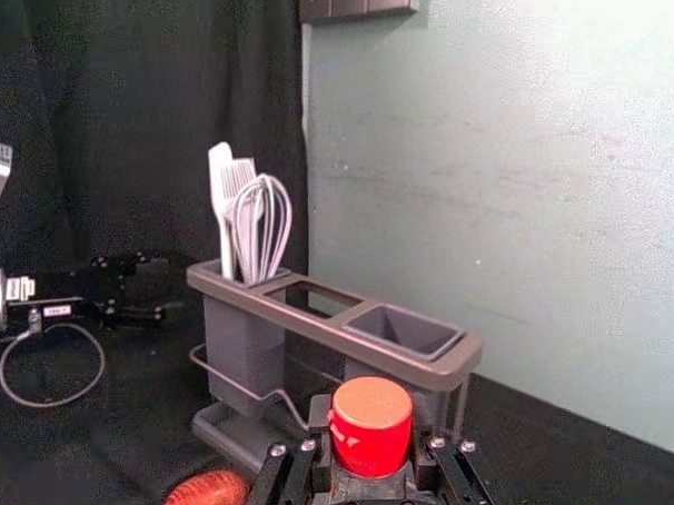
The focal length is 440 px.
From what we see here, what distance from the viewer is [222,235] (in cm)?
37.1

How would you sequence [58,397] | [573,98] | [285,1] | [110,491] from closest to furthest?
[110,491], [58,397], [573,98], [285,1]

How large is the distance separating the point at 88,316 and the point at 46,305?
0.120 feet

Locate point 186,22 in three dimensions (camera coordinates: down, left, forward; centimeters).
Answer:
(-43.5, 28.5, 82.0)

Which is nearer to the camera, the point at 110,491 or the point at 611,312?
the point at 110,491

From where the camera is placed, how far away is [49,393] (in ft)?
1.474

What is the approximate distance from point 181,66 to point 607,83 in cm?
73.3

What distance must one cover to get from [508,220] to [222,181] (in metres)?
0.571

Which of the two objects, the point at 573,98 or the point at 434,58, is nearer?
the point at 573,98

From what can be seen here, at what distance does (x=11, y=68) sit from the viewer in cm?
67.5

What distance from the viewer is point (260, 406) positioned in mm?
371

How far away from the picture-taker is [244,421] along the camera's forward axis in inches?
16.35

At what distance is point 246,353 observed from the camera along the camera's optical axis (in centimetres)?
35.0

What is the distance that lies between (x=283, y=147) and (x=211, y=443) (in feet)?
2.354

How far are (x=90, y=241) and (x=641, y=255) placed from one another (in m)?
0.945

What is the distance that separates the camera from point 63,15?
0.706 metres

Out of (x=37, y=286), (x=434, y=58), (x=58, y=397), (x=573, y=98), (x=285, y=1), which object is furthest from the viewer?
(x=285, y=1)

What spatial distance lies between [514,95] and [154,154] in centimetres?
66.9

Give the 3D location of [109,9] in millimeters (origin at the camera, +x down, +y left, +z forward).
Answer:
(-419, 392, 744)

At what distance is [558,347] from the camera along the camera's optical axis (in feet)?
2.483

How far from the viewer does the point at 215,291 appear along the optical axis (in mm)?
341

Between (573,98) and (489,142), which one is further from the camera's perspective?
(489,142)

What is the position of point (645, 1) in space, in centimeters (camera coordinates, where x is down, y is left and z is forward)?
(-34.1, -41.9, 58.6)
